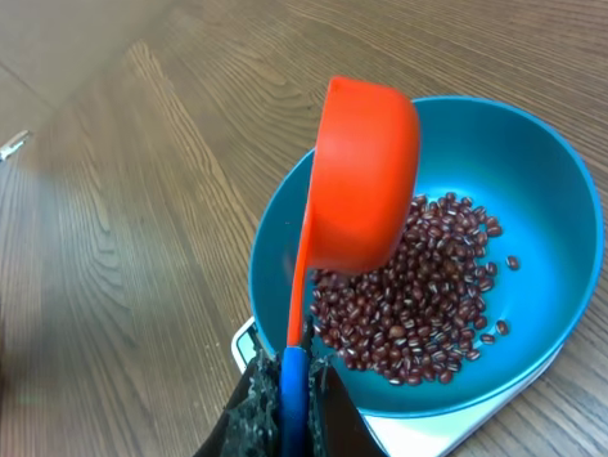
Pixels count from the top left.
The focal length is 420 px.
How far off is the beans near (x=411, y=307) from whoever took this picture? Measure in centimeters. Approximately 22.9 centimeters
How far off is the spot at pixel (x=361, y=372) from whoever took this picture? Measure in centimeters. Approximately 23.0 centimeters
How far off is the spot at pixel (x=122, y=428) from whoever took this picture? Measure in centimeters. Approximately 35.3 centimeters
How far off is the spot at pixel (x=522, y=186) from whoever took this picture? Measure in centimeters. Approximately 22.3 centimeters
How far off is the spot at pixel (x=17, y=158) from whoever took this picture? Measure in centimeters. Approximately 81.5 centimeters
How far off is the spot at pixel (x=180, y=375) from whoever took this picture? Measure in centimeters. Approximately 35.1 centimeters
